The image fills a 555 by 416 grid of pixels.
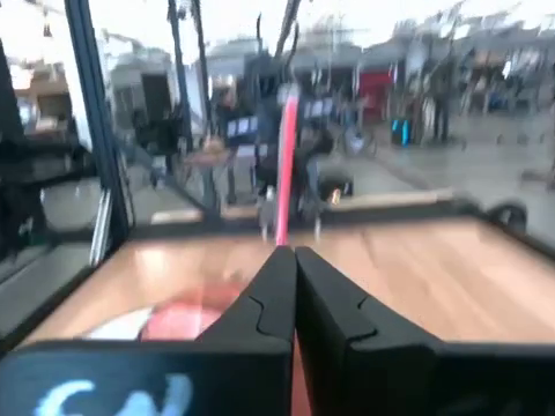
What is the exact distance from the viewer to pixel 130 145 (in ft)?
2.736

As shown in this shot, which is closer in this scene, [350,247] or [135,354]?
[135,354]

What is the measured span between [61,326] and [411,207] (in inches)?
27.95

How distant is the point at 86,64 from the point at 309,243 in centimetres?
58.9

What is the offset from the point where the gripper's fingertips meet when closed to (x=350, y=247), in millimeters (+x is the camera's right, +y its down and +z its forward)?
(130, 56, 591)

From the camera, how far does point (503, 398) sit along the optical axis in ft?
0.116

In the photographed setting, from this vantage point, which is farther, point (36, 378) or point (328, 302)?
point (328, 302)

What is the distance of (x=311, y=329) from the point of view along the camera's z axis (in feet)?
0.269

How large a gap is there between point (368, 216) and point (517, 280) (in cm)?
36.5

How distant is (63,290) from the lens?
0.613 metres

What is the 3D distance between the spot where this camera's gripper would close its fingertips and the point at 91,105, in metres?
0.808

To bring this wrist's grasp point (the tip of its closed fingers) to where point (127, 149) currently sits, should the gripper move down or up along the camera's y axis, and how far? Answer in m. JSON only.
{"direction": "up", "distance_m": 0.151}

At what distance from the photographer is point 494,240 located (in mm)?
661

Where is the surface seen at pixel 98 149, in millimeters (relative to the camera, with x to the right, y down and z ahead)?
(-390, -128, 792)

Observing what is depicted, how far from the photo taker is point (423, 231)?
744 mm

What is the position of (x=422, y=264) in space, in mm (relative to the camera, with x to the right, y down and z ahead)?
(224, 87, 592)

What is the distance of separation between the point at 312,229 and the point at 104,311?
44.8 centimetres

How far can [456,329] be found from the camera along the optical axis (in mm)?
419

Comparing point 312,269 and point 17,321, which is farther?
point 17,321

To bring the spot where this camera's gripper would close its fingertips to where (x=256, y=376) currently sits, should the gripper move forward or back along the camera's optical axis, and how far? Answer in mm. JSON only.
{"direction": "back", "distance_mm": 77}

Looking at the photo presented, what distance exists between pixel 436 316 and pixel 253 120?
0.370 meters

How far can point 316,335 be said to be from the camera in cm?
7.8

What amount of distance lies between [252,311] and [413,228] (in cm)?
75.3

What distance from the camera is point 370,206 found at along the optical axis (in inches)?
34.24

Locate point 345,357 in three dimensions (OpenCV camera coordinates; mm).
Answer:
(11, 25, 63)

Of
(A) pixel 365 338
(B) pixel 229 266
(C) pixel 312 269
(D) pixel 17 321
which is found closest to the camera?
(A) pixel 365 338

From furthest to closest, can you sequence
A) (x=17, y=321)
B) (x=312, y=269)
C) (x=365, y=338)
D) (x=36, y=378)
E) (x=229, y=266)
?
(x=229, y=266), (x=17, y=321), (x=312, y=269), (x=365, y=338), (x=36, y=378)
